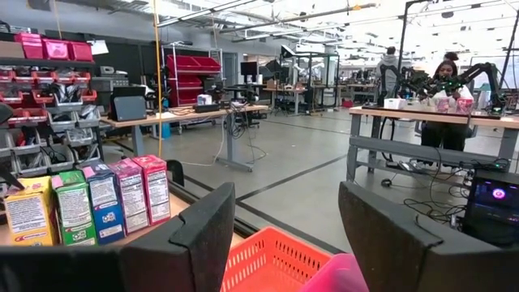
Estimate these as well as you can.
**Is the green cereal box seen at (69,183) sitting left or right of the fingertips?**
left

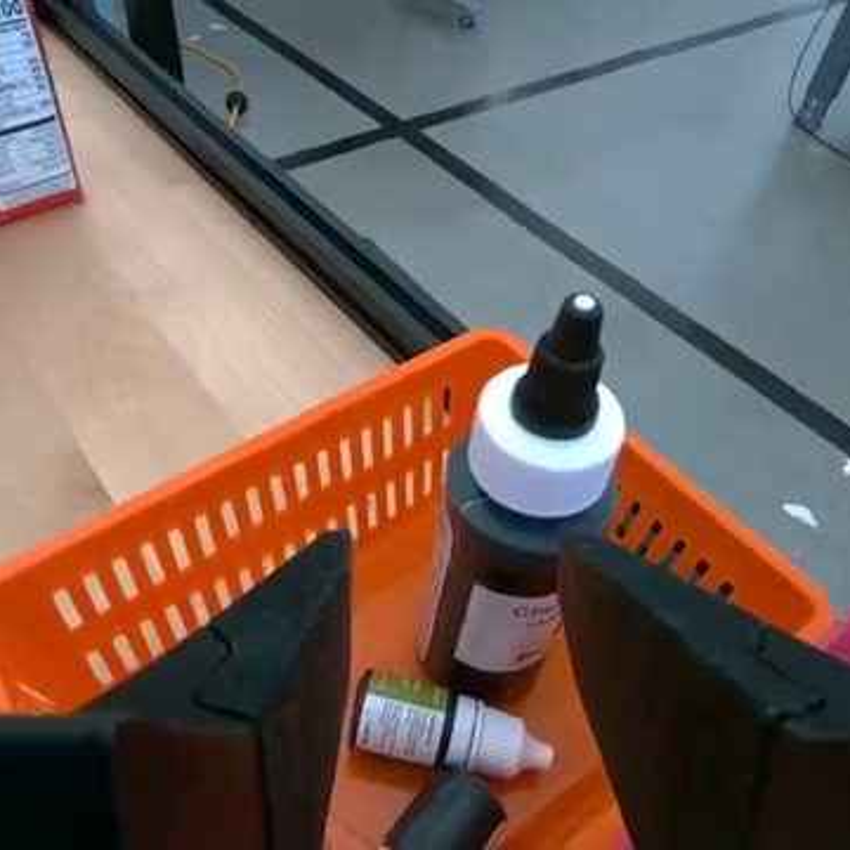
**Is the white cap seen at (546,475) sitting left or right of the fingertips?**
right

